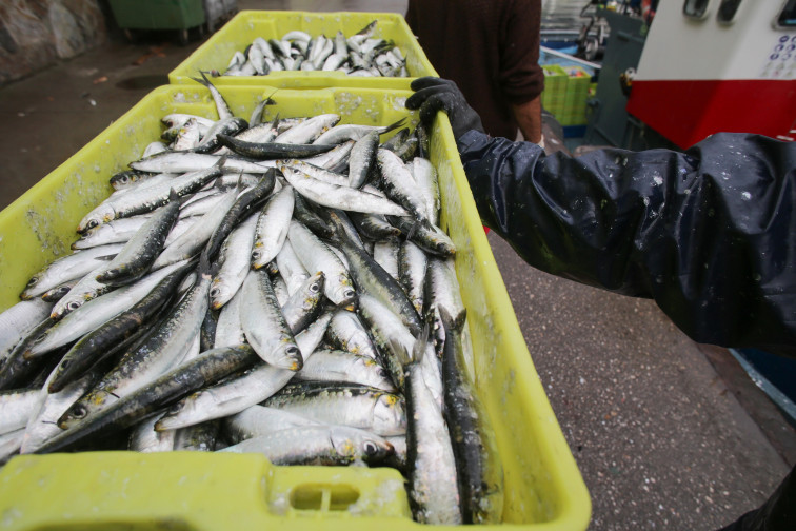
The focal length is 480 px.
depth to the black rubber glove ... 80 centimeters
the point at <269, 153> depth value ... 81 centimeters
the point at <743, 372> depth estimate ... 100 centimeters
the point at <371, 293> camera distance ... 63 centimeters
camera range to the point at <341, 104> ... 93 centimeters
